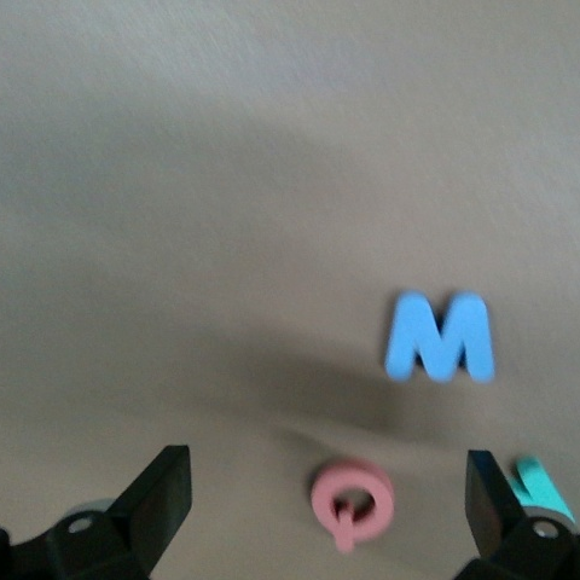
[request] Estimate how far from the lens the teal letter located at x=541, y=488 is. (in cm) Use a full sentence.
[reply] Seen from the camera, the teal letter located at x=541, y=488 lies at a depth of 17.7 cm.
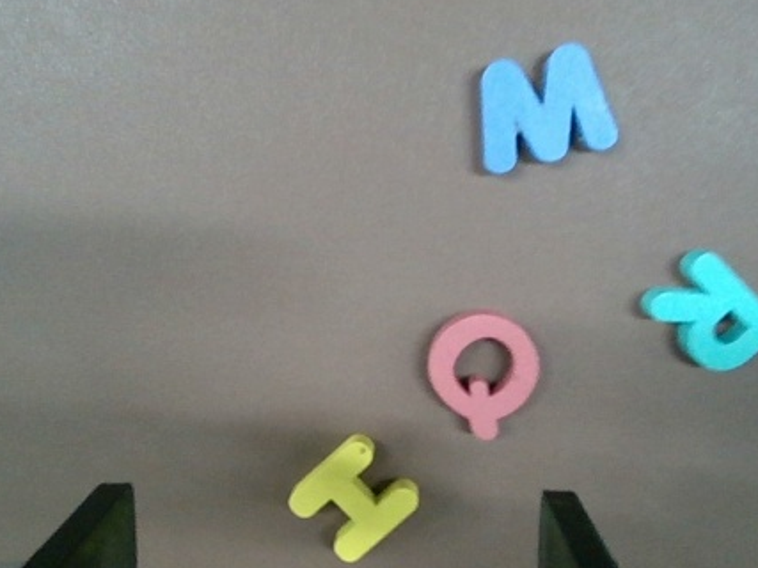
[request] Estimate how far from the lens the blue letter is. (in cm) Use a full sentence.
[reply] Seen from the camera, the blue letter lies at a depth of 19.5 cm.
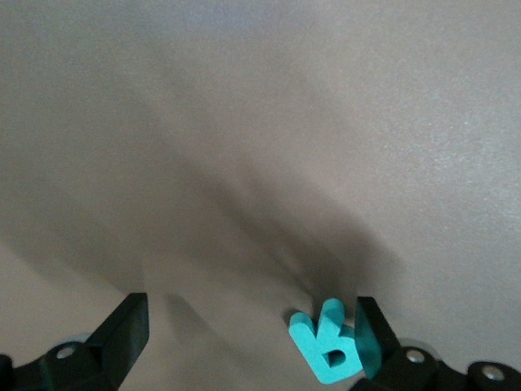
[request] Estimate how far from the lens the teal letter located at x=327, y=343 is. (in cm) Use a full sentence.
[reply] Seen from the camera, the teal letter located at x=327, y=343 lies at a depth of 14.9 cm.
